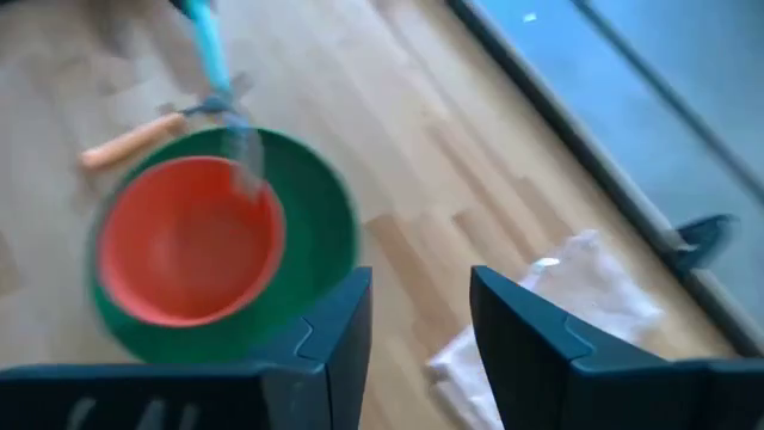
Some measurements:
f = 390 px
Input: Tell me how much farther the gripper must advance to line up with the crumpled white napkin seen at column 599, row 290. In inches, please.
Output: Looks like 11 in.
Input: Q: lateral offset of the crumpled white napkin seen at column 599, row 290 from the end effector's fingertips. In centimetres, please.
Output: About 22 cm to the right, I think.
